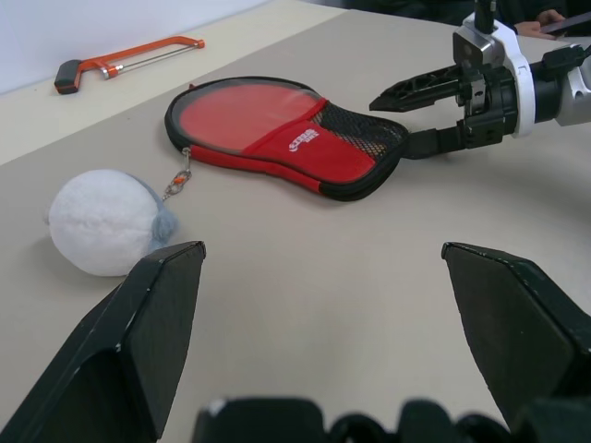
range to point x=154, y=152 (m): 0.382
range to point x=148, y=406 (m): 0.063
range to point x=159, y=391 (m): 0.068
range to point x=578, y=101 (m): 0.264
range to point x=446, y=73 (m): 0.288
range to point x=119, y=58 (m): 0.573
